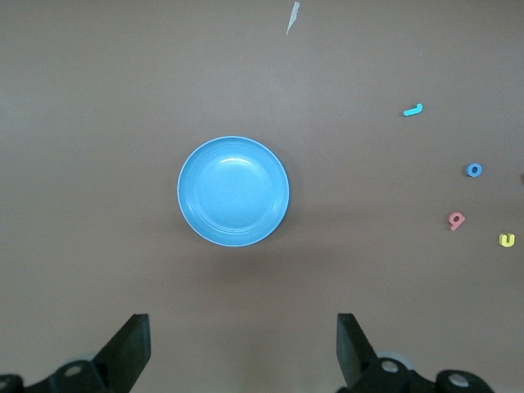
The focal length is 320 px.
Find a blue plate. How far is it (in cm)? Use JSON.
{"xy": [233, 184], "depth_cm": 57.5}
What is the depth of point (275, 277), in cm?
61.0
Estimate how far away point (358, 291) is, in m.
0.614
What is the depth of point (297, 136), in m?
0.564
